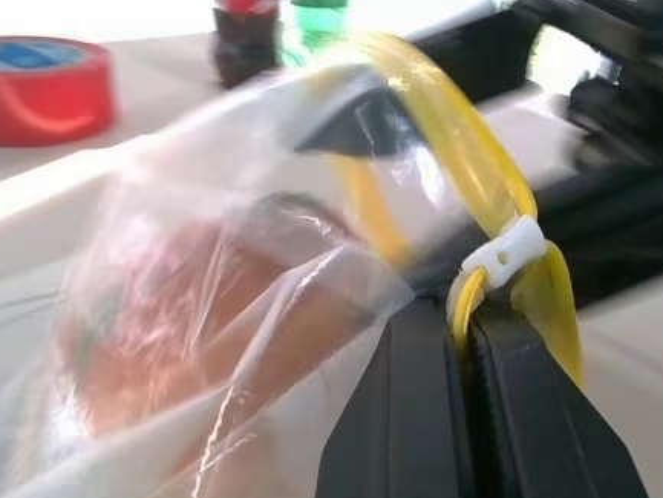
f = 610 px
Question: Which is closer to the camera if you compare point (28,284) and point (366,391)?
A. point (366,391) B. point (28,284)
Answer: A

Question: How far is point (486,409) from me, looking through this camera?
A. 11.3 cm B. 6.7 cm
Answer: B

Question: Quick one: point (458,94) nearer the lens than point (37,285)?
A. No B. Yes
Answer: B

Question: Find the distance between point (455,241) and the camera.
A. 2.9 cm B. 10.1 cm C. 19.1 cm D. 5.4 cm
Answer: B

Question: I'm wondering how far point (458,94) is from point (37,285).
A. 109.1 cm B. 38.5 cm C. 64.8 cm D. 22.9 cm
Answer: D

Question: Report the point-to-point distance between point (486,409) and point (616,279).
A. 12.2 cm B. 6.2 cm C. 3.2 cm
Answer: B

